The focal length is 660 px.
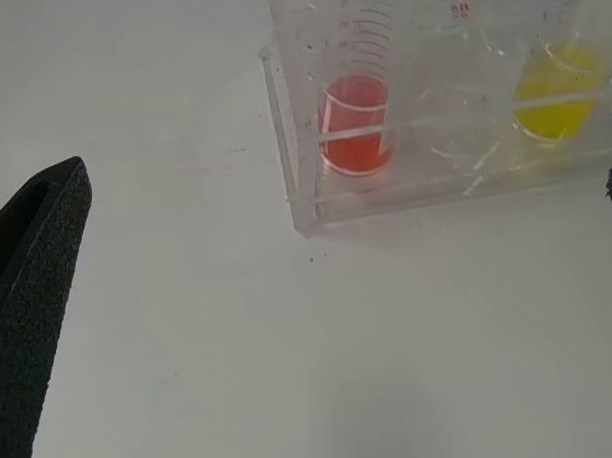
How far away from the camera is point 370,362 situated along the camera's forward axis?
24.9 cm

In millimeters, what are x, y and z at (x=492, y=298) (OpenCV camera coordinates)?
(73, 27, 259)

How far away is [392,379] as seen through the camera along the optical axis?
0.811 ft

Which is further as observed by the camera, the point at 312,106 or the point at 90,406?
the point at 312,106

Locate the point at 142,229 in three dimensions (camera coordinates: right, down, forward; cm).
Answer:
(-6.6, 0.0, 26.7)

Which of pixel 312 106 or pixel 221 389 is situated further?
pixel 312 106

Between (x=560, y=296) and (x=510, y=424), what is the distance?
0.178 ft

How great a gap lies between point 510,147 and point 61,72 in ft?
0.657

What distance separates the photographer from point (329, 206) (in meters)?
0.270

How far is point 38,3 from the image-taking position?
0.305 meters

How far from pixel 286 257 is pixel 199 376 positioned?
5.6 centimetres

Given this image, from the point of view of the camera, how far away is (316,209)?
10.62 inches

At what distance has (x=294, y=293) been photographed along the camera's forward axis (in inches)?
10.17

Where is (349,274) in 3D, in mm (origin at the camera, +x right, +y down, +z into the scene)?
(17, 18, 261)

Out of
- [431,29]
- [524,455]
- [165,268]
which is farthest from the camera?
[431,29]

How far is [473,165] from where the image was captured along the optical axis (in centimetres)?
27.7

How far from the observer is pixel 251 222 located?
268 mm

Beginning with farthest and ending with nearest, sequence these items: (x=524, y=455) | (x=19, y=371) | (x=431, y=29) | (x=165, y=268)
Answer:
(x=431, y=29)
(x=165, y=268)
(x=524, y=455)
(x=19, y=371)

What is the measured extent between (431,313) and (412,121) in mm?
83

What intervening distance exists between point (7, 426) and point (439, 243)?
0.670 ft

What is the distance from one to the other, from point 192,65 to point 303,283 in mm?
113

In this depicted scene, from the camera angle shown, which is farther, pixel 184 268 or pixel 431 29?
pixel 431 29

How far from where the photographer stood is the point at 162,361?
0.815 feet
